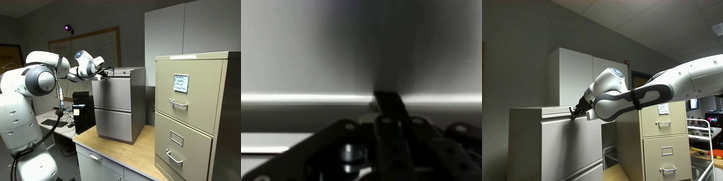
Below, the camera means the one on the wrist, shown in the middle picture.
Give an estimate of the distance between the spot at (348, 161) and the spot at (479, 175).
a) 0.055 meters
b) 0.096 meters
a)
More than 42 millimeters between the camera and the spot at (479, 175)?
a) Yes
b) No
a)
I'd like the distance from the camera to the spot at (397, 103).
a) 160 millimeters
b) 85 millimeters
a)
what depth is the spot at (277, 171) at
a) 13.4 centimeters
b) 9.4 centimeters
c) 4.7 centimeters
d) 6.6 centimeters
b)
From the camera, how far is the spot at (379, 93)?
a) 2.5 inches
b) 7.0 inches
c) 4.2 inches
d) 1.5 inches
b)
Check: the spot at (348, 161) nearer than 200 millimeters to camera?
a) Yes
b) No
a)
